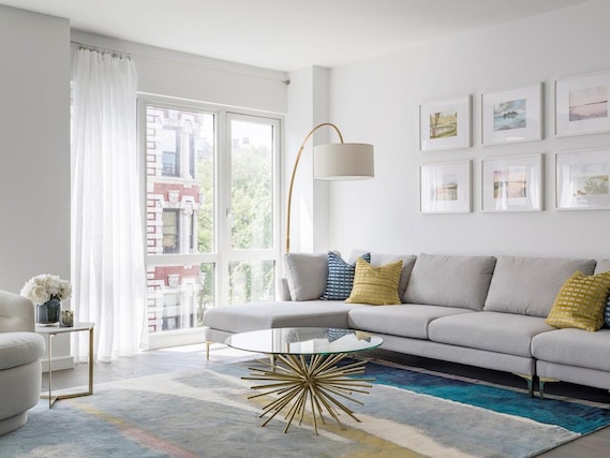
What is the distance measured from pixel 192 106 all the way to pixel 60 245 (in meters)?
1.96

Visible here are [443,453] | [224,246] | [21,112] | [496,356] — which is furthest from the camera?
[224,246]

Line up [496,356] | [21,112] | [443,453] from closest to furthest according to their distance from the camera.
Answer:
[443,453] → [496,356] → [21,112]

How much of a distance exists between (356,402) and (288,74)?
4.16 meters

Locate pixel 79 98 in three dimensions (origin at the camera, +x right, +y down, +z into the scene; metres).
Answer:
(-1.86, -1.08, 5.67)

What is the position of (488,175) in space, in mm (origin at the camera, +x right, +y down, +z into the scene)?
(1513, -442, 5588)

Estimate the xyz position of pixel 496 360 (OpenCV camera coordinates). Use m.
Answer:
(1.24, 0.85, 4.36)

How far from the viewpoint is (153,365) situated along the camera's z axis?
547 cm

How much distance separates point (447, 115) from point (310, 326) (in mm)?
2201

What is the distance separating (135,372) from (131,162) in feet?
5.96

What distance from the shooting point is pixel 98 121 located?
574cm

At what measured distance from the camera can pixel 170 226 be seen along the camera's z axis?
639 cm

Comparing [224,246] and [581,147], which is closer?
[581,147]

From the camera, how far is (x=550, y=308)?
15.3ft

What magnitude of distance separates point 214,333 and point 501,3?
3.34 metres

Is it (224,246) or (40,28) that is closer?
(40,28)

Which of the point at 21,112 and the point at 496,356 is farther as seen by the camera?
the point at 21,112

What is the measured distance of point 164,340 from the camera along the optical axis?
6320 millimetres

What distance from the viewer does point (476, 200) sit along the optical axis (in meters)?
5.70

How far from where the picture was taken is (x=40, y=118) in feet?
17.3

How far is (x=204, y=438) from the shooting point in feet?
11.6

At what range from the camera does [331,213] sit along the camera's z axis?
6.97 metres

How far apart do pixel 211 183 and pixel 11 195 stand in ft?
6.69
